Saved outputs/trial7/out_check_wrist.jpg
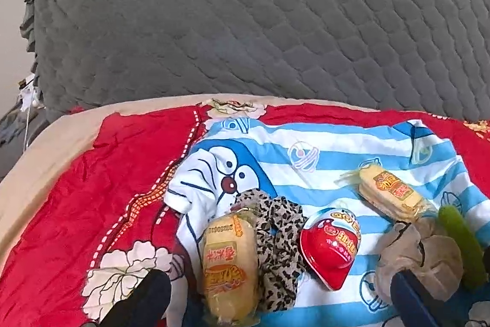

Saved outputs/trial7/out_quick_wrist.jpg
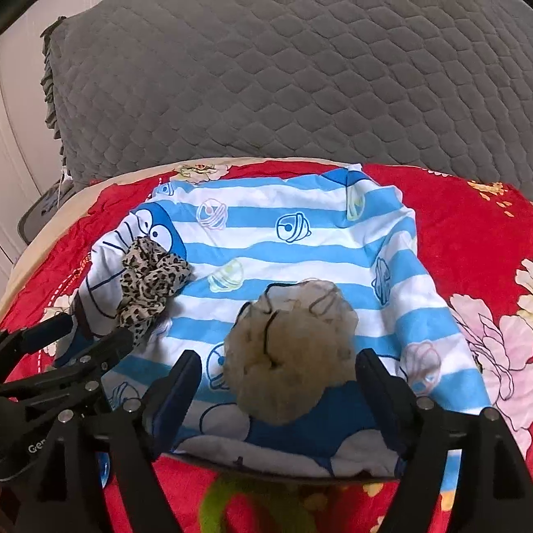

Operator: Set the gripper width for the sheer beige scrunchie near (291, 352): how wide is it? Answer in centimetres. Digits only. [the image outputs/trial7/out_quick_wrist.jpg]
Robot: 7.0
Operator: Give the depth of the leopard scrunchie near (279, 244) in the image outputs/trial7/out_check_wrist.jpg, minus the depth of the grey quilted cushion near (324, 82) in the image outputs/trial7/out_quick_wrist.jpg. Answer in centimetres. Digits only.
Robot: -10.6
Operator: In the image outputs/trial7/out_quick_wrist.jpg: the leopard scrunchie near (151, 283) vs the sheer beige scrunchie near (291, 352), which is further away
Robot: leopard scrunchie
